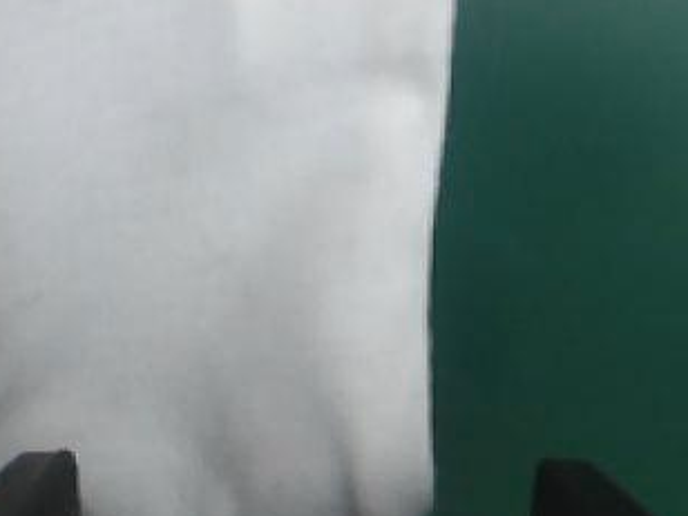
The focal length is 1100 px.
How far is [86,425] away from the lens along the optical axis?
0.130m

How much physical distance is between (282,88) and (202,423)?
0.137 ft

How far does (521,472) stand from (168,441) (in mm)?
45

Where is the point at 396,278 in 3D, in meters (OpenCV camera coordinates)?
(0.006, 0.002, 0.126)

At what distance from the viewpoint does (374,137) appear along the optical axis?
0.118 metres

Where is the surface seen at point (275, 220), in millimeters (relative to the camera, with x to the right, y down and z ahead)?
(-8, -4, 122)

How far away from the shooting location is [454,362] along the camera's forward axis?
135 mm

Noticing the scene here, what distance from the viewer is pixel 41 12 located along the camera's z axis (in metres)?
0.111

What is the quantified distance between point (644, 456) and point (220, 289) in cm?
5.9

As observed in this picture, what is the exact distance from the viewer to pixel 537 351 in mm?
135

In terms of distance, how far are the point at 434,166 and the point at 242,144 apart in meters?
0.021

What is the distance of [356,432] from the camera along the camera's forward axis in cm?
13.2

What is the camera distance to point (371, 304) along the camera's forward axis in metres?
0.127

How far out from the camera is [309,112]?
117mm

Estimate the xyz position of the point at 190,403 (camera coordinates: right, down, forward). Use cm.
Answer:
(-1.8, 1.7, 13.0)

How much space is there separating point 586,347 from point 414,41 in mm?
45

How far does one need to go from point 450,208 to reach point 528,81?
0.66 inches

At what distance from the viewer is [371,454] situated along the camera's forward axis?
0.133m
